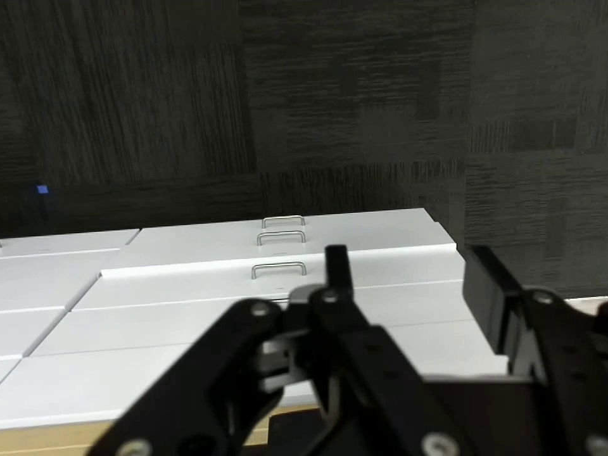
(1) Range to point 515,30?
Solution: 4.1 feet
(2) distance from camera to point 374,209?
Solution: 4.7 feet
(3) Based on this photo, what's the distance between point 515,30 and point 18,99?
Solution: 4.5 feet
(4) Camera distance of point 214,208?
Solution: 4.6 feet
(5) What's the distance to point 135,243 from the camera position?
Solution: 3.9 feet
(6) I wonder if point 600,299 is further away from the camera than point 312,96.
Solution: yes
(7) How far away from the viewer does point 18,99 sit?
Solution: 4.3 feet
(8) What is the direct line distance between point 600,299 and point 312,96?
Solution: 3.9 feet
